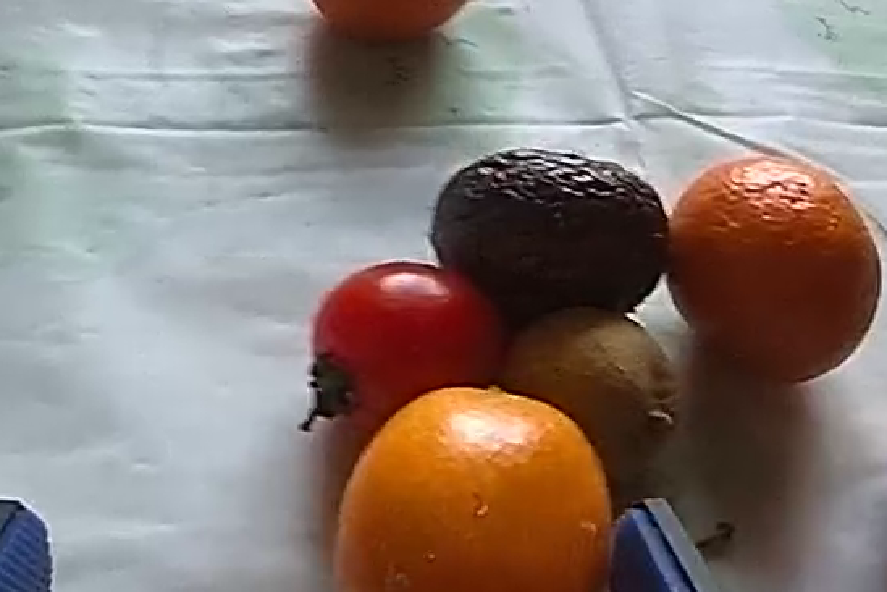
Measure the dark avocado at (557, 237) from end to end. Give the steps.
Actual size ≈ 3.7 cm
Opposite edges: (432, 237), (666, 237)
Size in the image = 666 - 432 = 234 px
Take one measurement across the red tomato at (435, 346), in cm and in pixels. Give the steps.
Actual size ≈ 2.8 cm
Opposite edges: (313, 343), (503, 348)
Size in the image = √((503 - 313)² + (348 - 343)²) = 190 px
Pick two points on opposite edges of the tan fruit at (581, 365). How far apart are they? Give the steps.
Actual size ≈ 2.6 cm
Opposite edges: (538, 322), (661, 445)
Size in the image = √((661 - 538)² + (445 - 322)²) = 174 px
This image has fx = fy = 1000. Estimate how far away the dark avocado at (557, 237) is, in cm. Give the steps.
Distance from the camera = focal length × actual size / size in the image = 1000 × 3.7 / 234 = 15.8 cm
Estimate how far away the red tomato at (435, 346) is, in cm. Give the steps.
Distance from the camera = focal length × actual size / size in the image = 1000 × 2.8 / 190 = 14.7 cm
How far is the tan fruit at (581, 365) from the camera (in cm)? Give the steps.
Distance from the camera = focal length × actual size / size in the image = 1000 × 2.6 / 174 = 14.9 cm
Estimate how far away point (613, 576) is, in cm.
11.5
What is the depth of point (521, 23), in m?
0.225
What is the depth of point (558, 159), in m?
0.150
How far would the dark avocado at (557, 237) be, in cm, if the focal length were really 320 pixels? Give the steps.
Distance from the camera = focal length × actual size / size in the image = 320 × 3.7 / 234 = 5.1 cm
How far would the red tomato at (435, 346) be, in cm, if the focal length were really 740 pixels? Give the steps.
Distance from the camera = focal length × actual size / size in the image = 740 × 2.8 / 190 = 10.9 cm
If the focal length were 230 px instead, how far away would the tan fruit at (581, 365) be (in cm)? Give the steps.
Distance from the camera = focal length × actual size / size in the image = 230 × 2.6 / 174 = 3.4 cm
